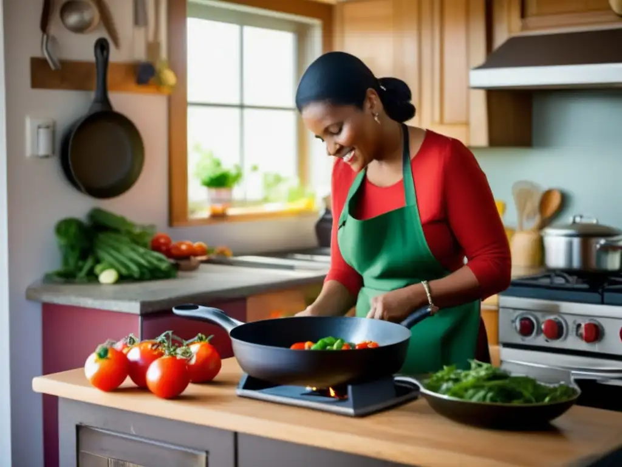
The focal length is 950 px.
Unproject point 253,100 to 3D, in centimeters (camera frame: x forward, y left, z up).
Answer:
(451, 27, 63)

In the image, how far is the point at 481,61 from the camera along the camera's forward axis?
13.1ft

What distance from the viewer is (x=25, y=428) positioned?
3.28m

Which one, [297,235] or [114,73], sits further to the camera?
[297,235]

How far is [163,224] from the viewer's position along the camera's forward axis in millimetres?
3920

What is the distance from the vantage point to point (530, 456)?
4.82 ft

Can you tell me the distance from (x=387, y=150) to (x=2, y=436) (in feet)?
5.98

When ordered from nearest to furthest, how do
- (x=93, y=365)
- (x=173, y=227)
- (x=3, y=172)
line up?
(x=93, y=365)
(x=3, y=172)
(x=173, y=227)

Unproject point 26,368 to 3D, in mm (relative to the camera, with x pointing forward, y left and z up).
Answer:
(3295, 985, -468)

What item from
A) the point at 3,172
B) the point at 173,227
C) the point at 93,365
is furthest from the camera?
the point at 173,227

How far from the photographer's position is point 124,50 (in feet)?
12.1

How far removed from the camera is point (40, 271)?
339cm

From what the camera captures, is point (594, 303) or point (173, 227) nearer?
point (594, 303)

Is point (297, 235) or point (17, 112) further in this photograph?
point (297, 235)

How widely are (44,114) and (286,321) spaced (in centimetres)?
178

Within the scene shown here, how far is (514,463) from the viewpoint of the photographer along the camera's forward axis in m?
1.43

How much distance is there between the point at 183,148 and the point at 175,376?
2.25m

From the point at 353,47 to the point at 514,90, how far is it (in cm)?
80

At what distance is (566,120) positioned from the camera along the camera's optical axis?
13.9 feet

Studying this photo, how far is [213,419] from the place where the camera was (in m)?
1.74

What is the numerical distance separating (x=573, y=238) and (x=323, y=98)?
1.83 meters

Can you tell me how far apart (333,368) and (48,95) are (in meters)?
2.09

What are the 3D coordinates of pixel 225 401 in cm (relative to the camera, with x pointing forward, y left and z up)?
(183, 16, -32)
